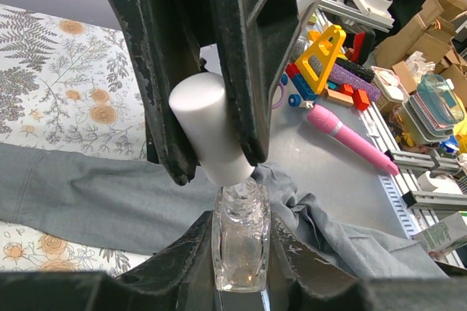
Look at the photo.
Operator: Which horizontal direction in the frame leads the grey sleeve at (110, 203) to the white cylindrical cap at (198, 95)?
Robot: Right.
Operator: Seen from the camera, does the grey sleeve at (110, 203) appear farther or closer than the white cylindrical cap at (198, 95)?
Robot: Farther.
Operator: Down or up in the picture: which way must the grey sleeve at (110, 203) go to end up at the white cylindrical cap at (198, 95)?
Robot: Up.
